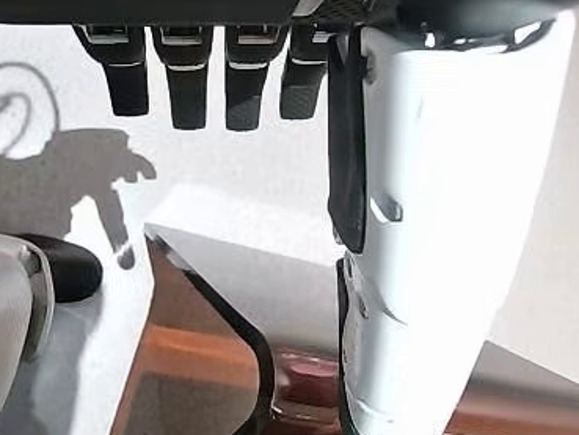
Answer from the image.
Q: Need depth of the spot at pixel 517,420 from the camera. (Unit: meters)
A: About 0.303 meters.
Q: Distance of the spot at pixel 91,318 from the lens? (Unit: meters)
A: About 0.542 meters.
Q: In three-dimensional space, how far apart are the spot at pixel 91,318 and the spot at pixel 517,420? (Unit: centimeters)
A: About 40.8 centimeters.
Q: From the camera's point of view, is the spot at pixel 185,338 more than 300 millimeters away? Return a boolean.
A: True
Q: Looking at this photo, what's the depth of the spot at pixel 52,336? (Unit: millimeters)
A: About 522 millimeters.
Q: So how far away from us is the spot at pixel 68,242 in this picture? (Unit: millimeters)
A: About 534 millimeters.
